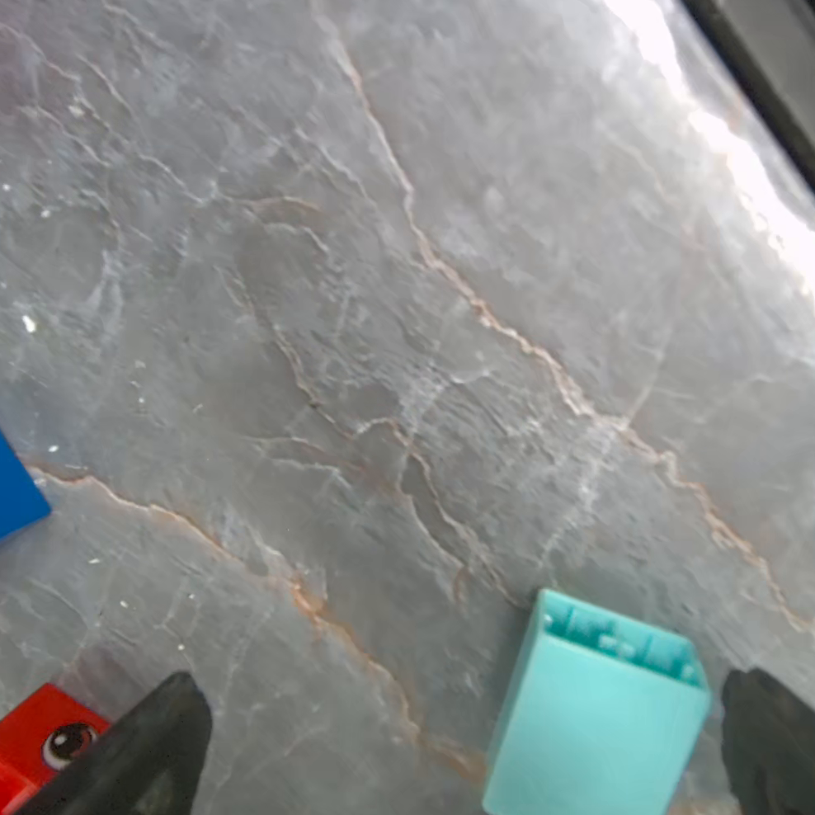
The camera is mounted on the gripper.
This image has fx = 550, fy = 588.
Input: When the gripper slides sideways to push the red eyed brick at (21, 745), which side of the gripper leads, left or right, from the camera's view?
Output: left
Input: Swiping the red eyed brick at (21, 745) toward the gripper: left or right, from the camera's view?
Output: right
